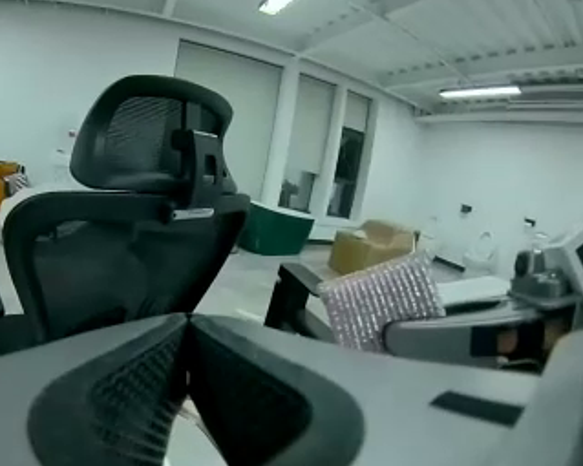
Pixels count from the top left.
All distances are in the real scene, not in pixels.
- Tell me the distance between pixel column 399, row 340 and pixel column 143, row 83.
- about 0.42 metres
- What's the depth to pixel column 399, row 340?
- about 0.20 metres
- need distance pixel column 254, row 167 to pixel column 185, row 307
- about 3.40 metres
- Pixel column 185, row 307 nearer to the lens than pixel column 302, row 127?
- yes
